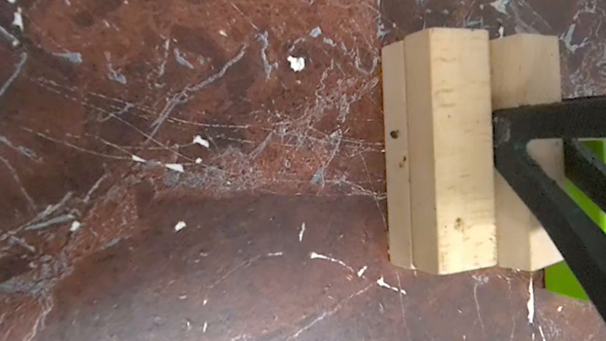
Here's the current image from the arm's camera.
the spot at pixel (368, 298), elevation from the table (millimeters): 0
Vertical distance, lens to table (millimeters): 167
